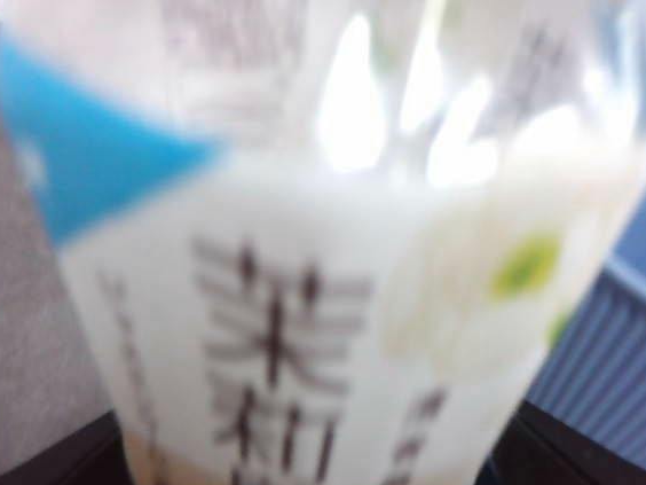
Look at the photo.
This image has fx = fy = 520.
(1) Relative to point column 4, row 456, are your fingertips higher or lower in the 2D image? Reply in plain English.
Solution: The fingertips are higher in the 2D image.
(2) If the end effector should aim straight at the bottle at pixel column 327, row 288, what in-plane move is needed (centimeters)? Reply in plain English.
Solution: Getting the TCP in line with the bottle at pixel column 327, row 288 takes 0.0 cm left and 3.3 cm up.
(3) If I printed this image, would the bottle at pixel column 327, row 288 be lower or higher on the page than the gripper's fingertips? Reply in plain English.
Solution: The bottle at pixel column 327, row 288 is higher in the image.
